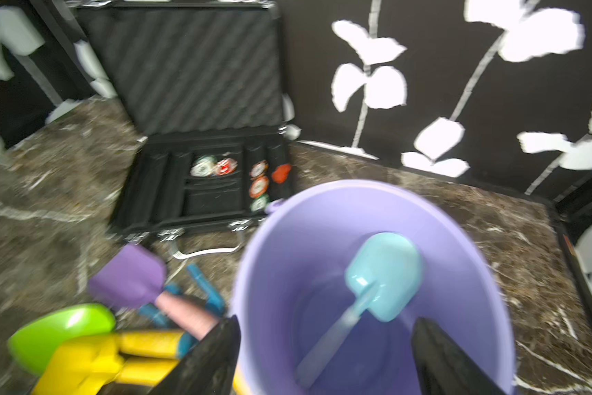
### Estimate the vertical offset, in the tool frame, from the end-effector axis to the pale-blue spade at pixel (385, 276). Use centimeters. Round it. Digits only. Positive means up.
-10

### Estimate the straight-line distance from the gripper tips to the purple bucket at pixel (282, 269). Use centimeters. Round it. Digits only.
16

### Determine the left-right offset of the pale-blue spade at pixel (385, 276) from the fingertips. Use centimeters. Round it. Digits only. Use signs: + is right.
+7

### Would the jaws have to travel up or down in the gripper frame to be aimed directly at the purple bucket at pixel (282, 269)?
down

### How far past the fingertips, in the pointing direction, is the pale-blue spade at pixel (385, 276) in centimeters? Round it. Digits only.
13

